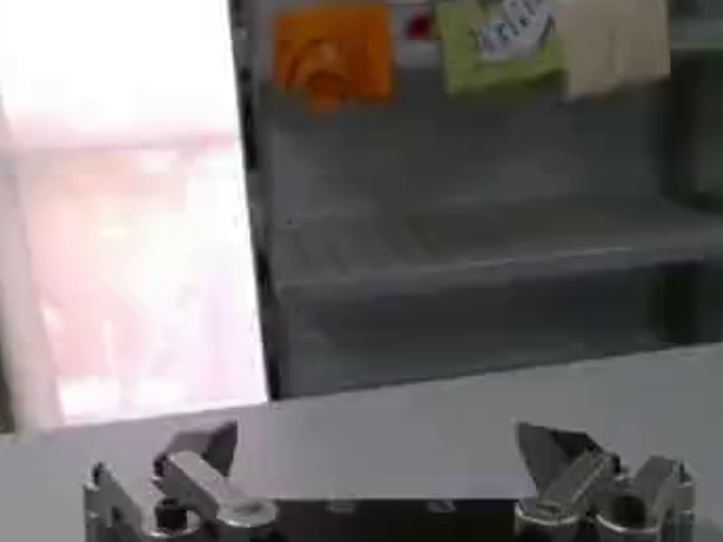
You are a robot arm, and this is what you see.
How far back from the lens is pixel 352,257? It's about 1.27 meters away.
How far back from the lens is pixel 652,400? It's about 0.57 meters away.
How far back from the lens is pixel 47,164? It's about 1.61 meters away.
